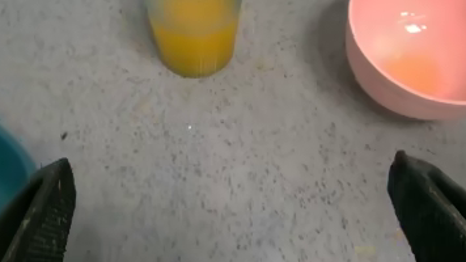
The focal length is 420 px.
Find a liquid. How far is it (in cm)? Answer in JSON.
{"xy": [412, 70], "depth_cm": 37.3}
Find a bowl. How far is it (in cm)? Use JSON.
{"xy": [448, 39], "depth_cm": 36.6}
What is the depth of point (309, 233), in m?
0.34
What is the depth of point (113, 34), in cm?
40.7
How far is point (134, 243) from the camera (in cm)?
34.0
